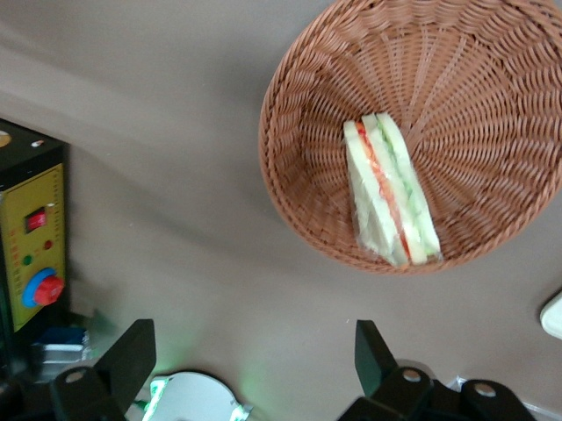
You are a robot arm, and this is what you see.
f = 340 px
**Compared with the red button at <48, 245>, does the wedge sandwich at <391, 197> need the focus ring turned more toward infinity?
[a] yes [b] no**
[b]

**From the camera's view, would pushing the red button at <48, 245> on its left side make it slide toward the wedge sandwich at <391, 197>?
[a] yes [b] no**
[a]

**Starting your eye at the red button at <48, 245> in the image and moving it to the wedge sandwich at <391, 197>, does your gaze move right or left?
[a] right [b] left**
[a]

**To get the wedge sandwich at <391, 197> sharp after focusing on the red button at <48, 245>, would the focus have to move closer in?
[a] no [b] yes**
[b]

